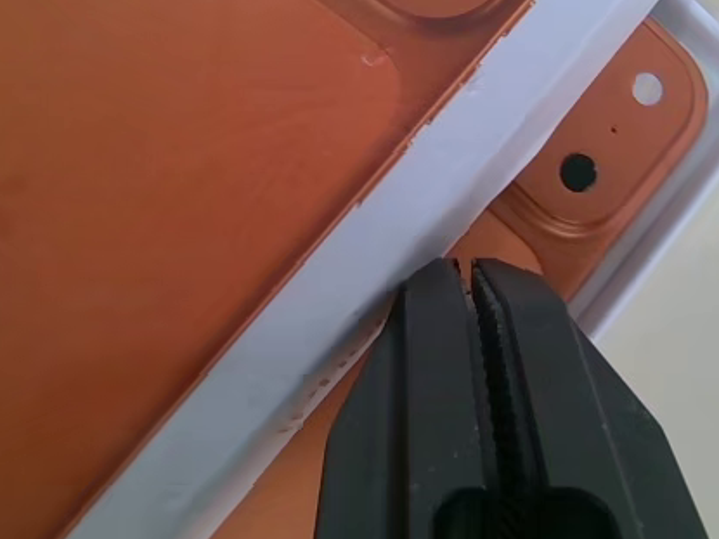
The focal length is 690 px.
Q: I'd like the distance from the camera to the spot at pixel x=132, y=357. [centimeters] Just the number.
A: 8.2
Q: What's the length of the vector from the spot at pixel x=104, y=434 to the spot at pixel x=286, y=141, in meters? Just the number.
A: 0.041
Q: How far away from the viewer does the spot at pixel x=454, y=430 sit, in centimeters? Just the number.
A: 6.3
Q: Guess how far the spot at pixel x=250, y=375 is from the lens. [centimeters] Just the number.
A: 8.2
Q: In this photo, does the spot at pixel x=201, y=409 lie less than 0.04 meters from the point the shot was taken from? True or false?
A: false
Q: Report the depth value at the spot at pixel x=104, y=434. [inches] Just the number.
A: 3.2
